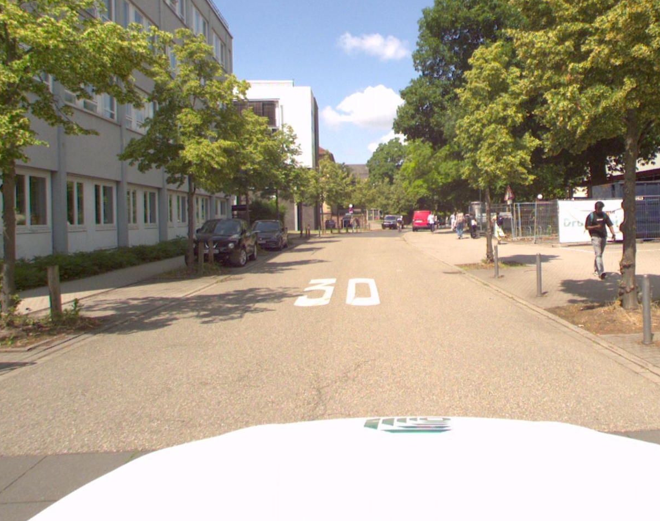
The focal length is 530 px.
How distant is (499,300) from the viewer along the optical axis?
9.50 metres

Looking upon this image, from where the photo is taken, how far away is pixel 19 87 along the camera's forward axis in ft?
22.4

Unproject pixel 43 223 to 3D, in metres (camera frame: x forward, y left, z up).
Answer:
(17.92, 8.71, 1.21)

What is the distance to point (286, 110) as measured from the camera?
64.5 meters

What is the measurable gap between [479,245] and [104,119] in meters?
16.9

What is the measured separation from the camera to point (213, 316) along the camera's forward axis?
8.84 meters

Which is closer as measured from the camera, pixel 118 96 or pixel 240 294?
pixel 118 96

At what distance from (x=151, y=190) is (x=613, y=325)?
2360 cm

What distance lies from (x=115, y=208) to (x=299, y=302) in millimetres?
15536

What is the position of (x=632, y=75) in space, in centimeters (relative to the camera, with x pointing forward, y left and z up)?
(605, -379, 227)

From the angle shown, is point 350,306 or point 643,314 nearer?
point 643,314

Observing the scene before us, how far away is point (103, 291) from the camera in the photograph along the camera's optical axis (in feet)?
41.6

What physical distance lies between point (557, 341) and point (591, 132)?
12.5 feet

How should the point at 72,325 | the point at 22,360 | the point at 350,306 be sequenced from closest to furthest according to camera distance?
the point at 22,360, the point at 72,325, the point at 350,306

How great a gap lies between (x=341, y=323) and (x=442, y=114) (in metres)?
25.3

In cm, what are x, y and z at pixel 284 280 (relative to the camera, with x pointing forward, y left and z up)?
(1369, 104, -46)

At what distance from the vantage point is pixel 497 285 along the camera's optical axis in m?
11.3

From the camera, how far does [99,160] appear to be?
2106 cm

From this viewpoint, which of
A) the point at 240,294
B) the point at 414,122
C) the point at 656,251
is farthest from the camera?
the point at 414,122

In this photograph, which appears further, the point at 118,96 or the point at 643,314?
the point at 118,96

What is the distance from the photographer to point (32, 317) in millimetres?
8177

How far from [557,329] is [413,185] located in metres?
50.2

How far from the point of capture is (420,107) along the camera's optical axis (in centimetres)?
3422
